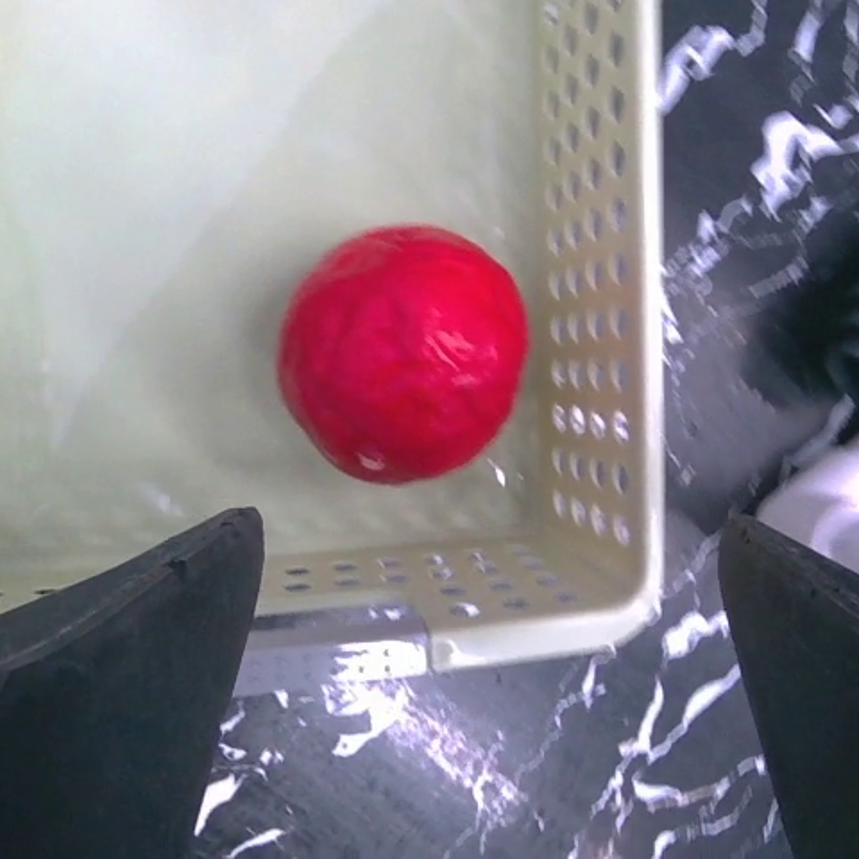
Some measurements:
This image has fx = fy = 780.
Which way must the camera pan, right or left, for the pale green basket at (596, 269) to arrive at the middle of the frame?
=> right
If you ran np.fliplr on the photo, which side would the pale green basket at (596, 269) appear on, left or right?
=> left
